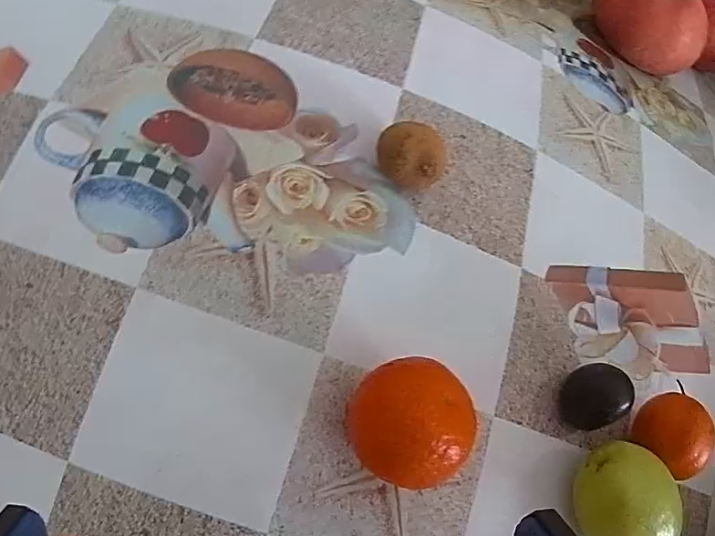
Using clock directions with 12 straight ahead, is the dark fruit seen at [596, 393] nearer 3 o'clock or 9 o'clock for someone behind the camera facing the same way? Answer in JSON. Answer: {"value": "3 o'clock"}
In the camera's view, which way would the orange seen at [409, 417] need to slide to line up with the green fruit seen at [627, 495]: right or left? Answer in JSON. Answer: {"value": "right"}
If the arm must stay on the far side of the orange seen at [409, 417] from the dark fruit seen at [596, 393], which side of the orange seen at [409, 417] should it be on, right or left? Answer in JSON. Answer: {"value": "left"}
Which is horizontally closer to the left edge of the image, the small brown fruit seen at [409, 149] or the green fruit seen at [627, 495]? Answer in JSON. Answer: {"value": "the small brown fruit"}
